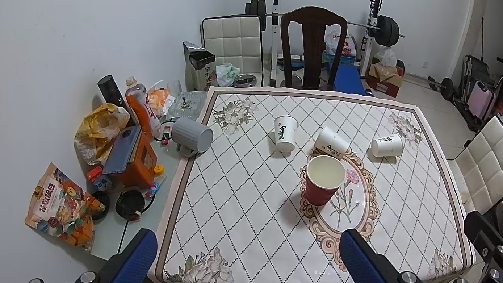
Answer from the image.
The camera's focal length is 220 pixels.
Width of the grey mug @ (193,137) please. Just about 12.2 cm.
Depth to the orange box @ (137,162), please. The orange box @ (137,162) sits about 50.4 cm away.
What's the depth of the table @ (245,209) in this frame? Approximately 52.5 cm.
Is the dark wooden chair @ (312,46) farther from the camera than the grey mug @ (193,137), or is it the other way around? The dark wooden chair is further.
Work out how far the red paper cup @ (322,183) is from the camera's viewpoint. It's about 43.9 cm away.
